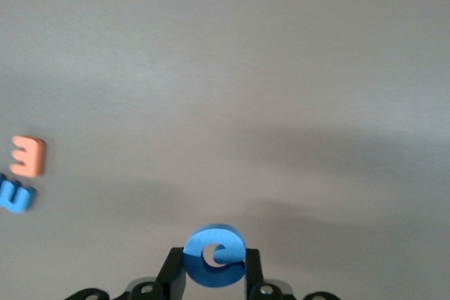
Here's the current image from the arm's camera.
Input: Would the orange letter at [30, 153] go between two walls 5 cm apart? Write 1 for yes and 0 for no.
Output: 1
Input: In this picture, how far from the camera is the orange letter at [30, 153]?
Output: 24.3 cm.
